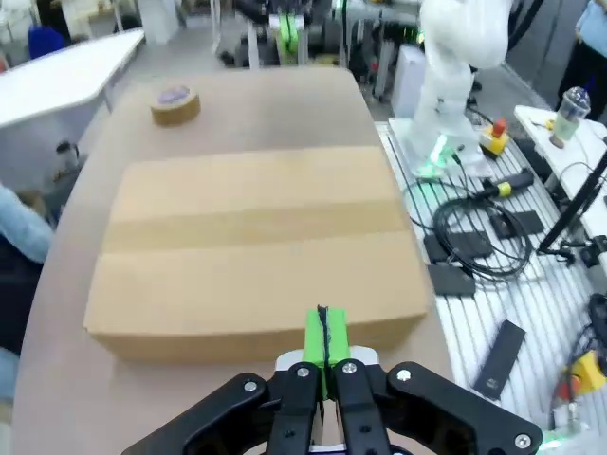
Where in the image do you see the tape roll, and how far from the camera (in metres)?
[175, 102], 0.660 metres

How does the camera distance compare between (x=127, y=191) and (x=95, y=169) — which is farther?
(x=95, y=169)

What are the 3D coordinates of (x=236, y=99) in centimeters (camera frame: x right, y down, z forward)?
(-14.8, -30.1, 73.1)

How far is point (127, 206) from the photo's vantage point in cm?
39.4

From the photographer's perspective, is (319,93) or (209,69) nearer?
(319,93)

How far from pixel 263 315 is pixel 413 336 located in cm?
20.5

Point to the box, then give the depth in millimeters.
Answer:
(256, 227), 374 millimeters

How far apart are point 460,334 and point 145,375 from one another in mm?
511

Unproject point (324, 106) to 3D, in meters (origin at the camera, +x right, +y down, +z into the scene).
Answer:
(0.050, -0.271, 0.711)

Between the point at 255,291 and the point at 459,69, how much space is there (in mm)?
636

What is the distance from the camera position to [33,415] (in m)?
0.31

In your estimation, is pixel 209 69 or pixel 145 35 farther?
pixel 145 35

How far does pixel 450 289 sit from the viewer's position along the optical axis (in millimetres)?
589

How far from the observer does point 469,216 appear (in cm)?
70.8

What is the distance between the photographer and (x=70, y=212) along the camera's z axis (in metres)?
0.52

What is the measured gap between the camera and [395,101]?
2.18 m

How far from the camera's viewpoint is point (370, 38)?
231.9 cm

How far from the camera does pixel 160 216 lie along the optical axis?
0.38 metres

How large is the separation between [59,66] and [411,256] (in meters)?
1.45
